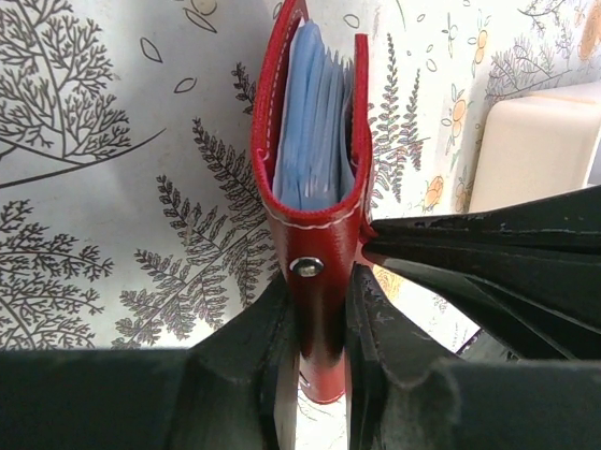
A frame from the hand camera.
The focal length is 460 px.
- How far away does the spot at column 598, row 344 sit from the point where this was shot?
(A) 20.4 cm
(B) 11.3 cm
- (B)
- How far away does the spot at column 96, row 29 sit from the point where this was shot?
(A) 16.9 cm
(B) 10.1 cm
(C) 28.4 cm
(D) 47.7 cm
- (B)
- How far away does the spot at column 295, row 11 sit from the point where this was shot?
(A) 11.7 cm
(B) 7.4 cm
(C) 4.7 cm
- (A)
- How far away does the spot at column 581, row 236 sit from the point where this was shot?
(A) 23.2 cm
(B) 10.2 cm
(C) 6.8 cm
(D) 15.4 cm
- (B)
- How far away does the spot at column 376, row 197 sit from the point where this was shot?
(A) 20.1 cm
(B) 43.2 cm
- (A)
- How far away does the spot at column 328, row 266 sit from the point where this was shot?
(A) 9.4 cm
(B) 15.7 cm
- (A)
